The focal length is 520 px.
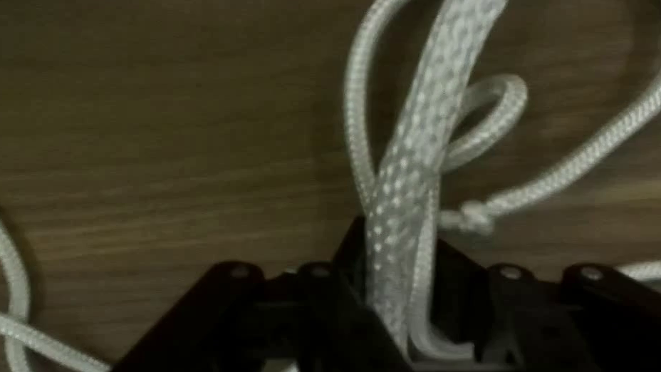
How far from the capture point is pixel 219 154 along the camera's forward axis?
0.527 ft

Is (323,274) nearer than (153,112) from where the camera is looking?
Yes

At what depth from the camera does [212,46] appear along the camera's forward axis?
150 millimetres

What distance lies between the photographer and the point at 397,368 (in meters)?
0.088

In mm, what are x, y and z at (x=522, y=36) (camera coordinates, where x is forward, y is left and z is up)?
(155, -55, 43)

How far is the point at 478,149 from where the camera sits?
0.161 metres

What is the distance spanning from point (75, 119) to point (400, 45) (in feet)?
0.329

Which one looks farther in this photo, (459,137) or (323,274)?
(459,137)

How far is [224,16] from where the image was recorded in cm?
14.7

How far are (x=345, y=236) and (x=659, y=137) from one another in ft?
0.331

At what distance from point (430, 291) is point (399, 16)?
0.254ft

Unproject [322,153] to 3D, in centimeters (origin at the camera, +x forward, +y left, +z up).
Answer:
(16.3, 0.3, 1.0)

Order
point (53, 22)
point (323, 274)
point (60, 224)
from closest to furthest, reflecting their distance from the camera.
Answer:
point (323, 274) → point (53, 22) → point (60, 224)

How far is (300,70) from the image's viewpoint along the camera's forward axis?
0.154 metres

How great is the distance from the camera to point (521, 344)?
0.096m

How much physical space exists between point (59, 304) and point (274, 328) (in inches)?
4.20

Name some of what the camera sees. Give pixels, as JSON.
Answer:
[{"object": "thick rope", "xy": [447, 70]}]

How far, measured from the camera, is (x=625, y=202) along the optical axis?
0.174 meters
